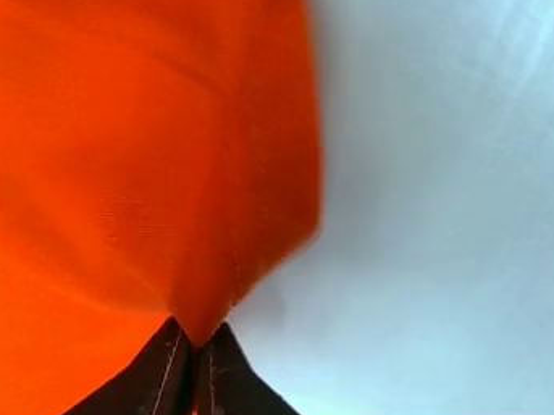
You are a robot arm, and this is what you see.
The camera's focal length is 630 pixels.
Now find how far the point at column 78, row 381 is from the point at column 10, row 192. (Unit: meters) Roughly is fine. About 0.07 meters.
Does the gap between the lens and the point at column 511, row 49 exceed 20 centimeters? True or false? False.
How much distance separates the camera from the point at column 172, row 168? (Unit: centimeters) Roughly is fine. About 15 centimeters.
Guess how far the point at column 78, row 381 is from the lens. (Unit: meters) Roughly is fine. About 0.19 meters.
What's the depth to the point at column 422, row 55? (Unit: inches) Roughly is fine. About 5 inches.
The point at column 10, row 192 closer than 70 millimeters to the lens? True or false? False.
